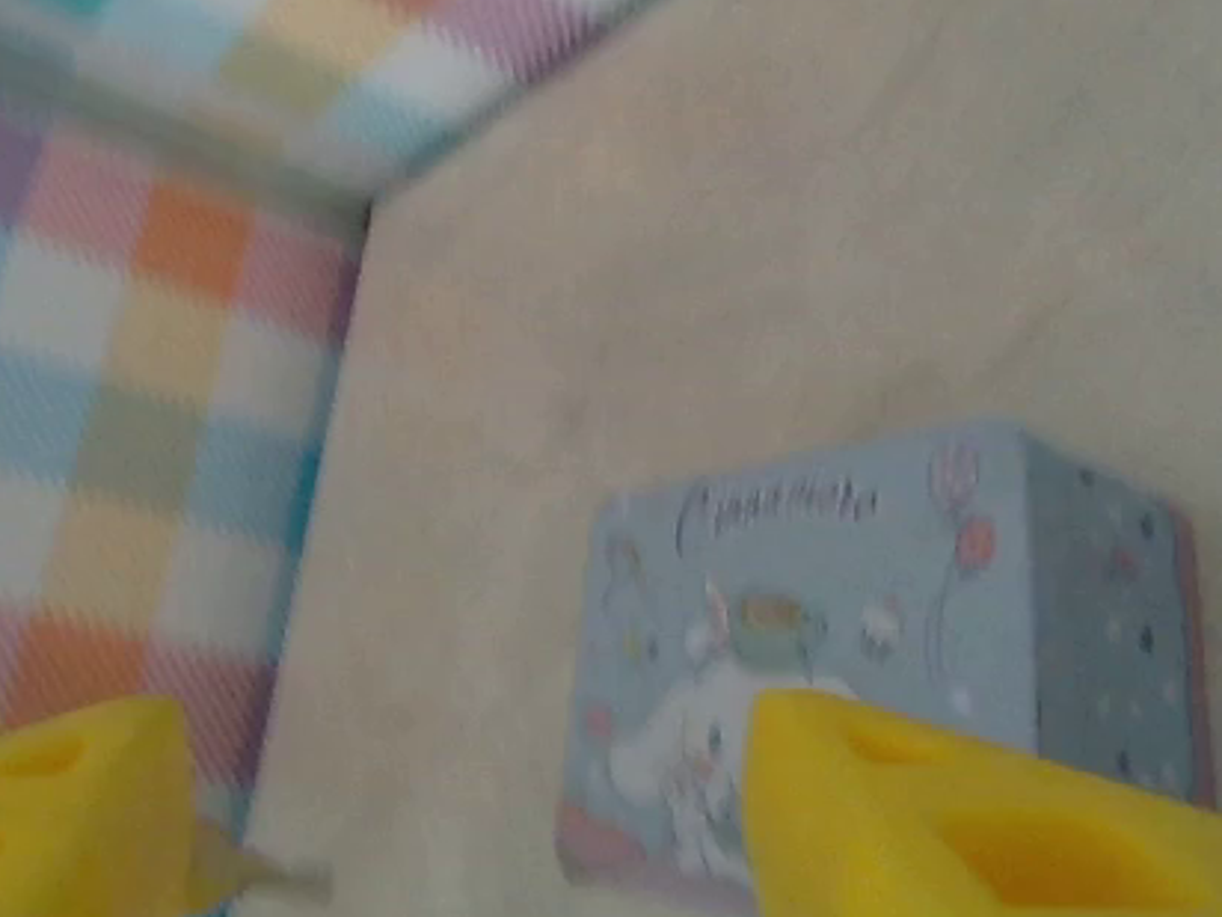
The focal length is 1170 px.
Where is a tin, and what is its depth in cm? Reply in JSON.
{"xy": [903, 624], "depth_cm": 29.6}
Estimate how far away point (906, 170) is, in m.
0.454
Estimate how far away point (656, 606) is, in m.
0.380
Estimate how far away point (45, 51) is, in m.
0.881
